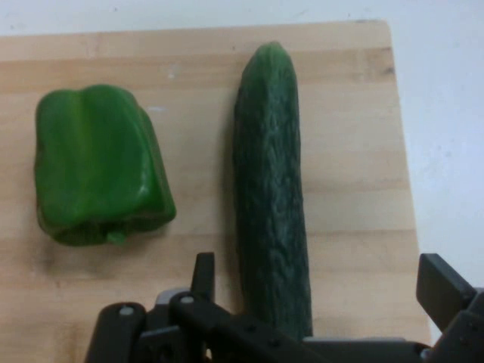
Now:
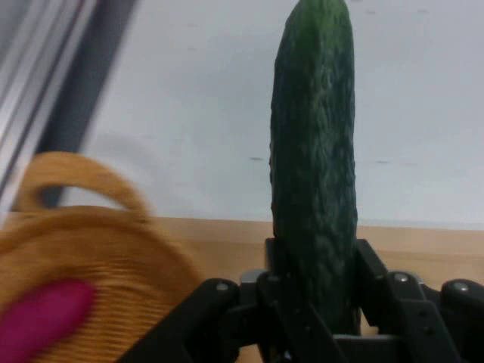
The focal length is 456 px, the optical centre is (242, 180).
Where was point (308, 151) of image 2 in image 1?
moved
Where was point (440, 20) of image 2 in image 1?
out of view
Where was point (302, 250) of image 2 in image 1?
moved
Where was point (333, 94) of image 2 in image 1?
moved
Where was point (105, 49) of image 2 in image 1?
out of view
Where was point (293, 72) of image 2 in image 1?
moved
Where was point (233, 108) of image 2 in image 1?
out of view
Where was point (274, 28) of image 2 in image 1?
out of view
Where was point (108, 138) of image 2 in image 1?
out of view
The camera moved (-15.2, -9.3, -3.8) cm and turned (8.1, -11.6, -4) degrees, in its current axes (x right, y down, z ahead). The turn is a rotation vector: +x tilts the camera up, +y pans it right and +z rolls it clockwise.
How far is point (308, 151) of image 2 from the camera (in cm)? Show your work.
Same point in image 1: it moved, so can't triangulate
Estimated depth ≈ 15.0 cm
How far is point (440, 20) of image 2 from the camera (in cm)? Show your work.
Same point in image 1: out of view, so can't triangulate
Estimated depth ≈ 45.0 cm
